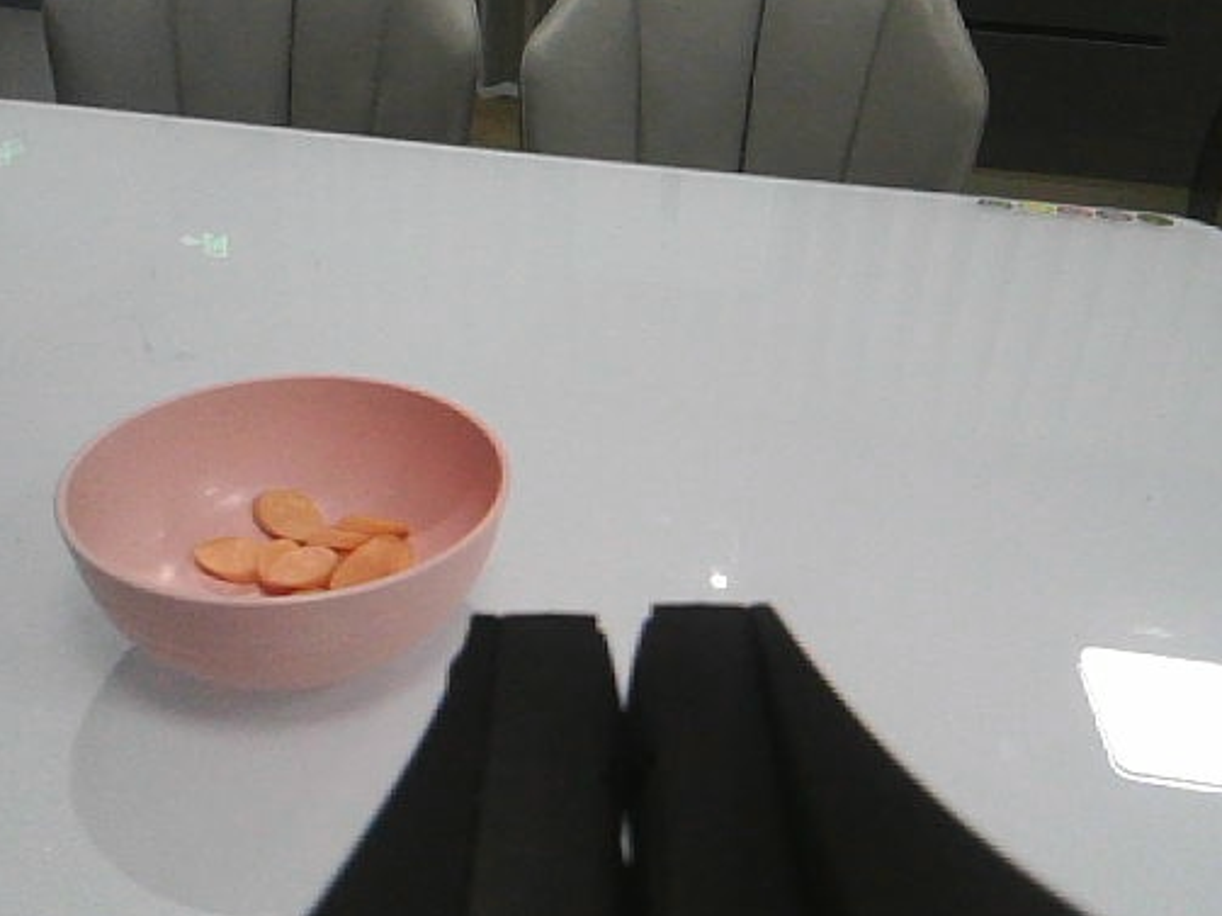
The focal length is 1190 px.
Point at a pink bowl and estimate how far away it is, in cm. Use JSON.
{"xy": [173, 475], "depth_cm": 39.6}
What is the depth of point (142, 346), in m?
0.573
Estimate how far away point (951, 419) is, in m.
0.563
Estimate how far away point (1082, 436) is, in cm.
55.8
